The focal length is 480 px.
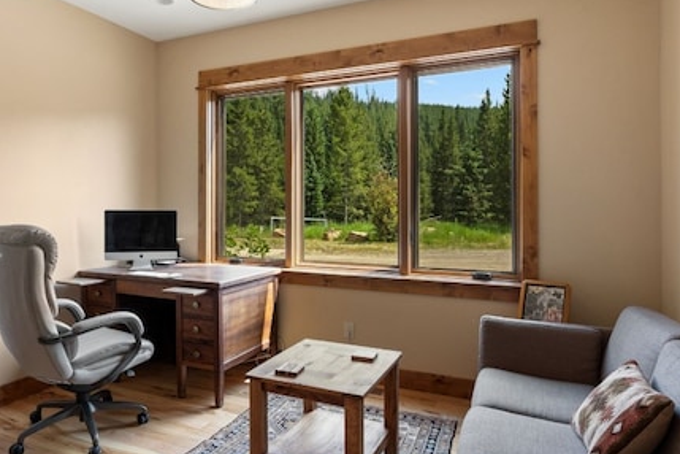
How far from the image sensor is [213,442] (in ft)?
8.21

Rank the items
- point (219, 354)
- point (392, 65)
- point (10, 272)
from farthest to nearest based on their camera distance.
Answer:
point (392, 65) > point (219, 354) > point (10, 272)

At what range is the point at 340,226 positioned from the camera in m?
3.76

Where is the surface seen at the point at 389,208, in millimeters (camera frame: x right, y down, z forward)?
(339, -135, 3596)

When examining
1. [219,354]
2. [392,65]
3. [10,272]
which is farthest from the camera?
[392,65]

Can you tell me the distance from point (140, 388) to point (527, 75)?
3275 millimetres

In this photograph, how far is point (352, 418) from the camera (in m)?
1.86

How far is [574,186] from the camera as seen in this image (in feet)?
10.2

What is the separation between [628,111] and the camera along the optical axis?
300 cm

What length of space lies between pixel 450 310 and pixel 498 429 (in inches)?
55.8

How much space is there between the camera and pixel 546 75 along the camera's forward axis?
10.3ft

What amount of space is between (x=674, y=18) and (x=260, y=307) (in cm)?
291

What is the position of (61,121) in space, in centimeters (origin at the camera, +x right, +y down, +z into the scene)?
(-203, -77, 324)

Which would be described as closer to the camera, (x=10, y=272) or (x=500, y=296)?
(x=10, y=272)

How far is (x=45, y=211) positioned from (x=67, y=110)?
2.54 ft

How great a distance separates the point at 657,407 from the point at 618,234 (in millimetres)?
1674

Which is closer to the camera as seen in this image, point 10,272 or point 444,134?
point 10,272

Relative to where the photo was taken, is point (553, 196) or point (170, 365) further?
point (170, 365)

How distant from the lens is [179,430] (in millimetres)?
2605

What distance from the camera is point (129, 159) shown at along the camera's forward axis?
152 inches

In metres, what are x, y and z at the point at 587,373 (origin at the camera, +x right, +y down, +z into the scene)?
(1.17, 0.70, 2.49)

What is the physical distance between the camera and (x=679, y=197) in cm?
266

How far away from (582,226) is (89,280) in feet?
10.7
